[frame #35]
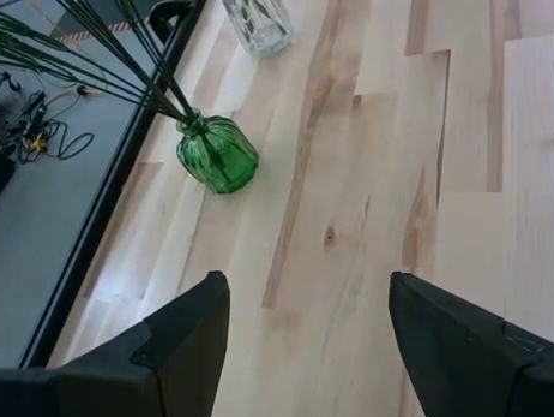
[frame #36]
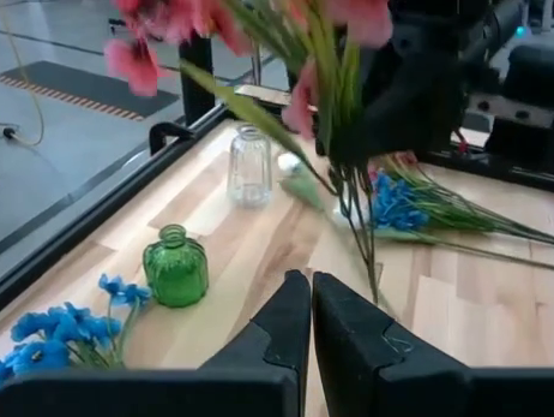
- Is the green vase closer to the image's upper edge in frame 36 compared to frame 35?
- No.
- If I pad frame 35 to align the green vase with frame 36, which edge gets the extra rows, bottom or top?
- Top.
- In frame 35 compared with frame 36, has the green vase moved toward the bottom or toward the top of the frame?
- Toward the top.
